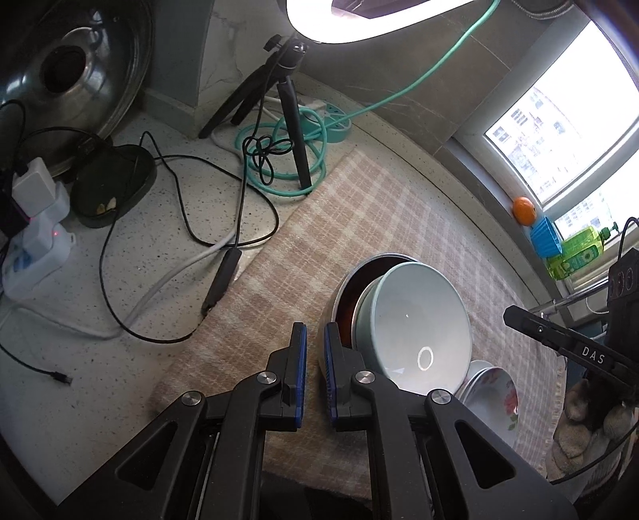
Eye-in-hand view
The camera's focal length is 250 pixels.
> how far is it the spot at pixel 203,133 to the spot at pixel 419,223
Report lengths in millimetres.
about 359 millimetres
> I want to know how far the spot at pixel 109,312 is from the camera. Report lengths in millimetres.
about 182 millimetres
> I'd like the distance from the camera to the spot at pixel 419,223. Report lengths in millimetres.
about 356 millimetres
